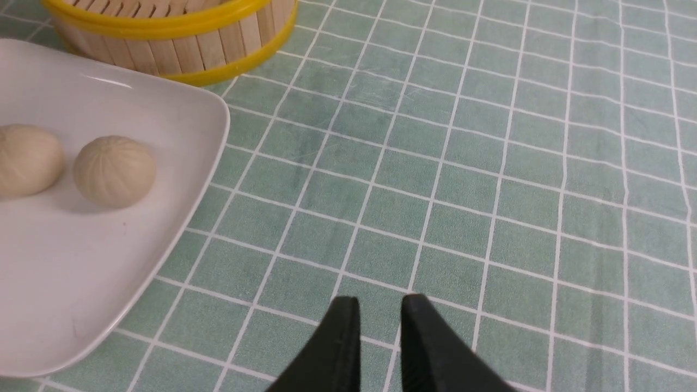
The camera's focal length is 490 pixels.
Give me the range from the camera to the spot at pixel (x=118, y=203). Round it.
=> Looks like 34 centimetres.
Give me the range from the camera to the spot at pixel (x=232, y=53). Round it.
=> Looks like 42 centimetres.
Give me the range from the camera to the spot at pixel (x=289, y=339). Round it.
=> Looks like 32 centimetres.
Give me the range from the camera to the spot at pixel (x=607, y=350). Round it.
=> Looks like 33 centimetres.
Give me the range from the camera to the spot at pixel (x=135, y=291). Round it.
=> Looks like 31 centimetres.
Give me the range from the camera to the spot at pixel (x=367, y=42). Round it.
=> Looks like 48 centimetres.
